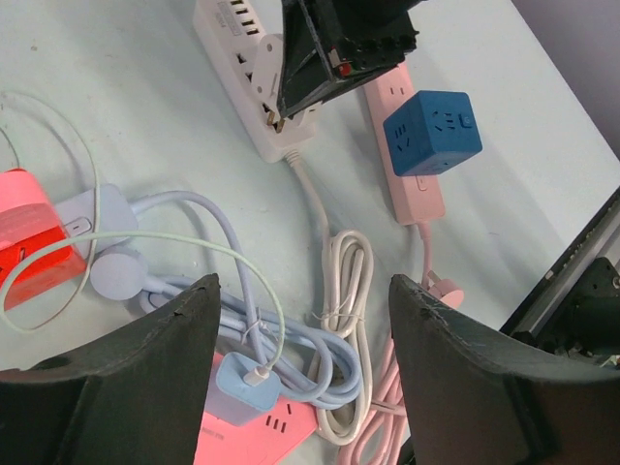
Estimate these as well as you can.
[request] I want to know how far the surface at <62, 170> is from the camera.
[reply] Approx. 31.9 cm
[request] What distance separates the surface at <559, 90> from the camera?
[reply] Approx. 58.4 cm
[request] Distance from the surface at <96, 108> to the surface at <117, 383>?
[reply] Approx. 33.2 cm
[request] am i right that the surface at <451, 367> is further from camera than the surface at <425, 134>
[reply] No
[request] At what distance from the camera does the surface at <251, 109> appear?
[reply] Approx. 36.6 cm
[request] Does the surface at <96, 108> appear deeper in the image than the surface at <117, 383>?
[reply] Yes
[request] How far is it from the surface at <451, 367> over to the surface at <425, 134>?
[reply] Approx. 30.7 cm
